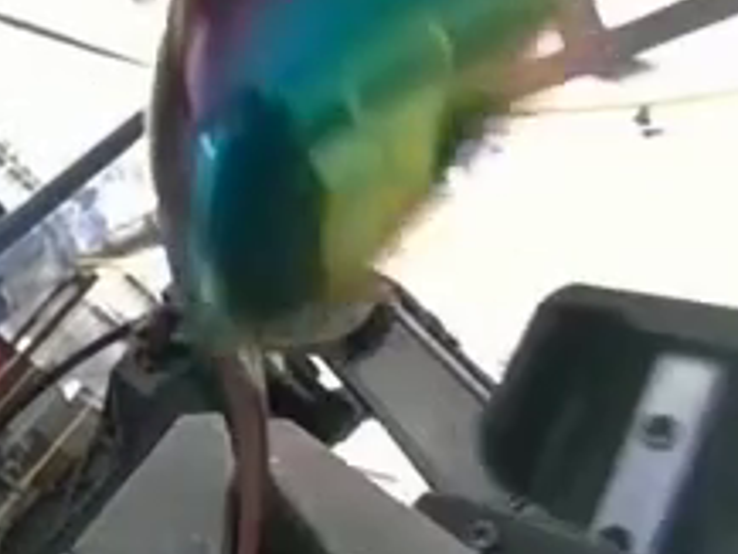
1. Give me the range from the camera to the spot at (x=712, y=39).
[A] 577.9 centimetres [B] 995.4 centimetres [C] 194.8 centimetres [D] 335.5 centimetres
[C] 194.8 centimetres
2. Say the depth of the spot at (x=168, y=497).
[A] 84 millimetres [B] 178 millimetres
[A] 84 millimetres
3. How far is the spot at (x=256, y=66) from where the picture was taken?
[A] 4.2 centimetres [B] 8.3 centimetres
[B] 8.3 centimetres
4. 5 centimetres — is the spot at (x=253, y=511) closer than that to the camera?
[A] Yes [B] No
[B] No
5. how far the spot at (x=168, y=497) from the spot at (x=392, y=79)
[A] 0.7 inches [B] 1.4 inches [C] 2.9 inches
[B] 1.4 inches
